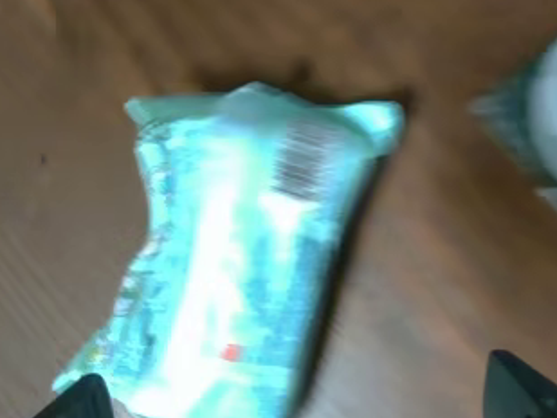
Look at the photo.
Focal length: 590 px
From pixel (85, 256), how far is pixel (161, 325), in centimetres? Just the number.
6.3
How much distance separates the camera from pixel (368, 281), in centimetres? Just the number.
19.0
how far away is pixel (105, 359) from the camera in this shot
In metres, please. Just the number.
0.174
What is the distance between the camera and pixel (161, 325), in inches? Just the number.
6.7
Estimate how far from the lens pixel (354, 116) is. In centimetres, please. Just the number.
18.0
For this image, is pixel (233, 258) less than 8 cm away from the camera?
no
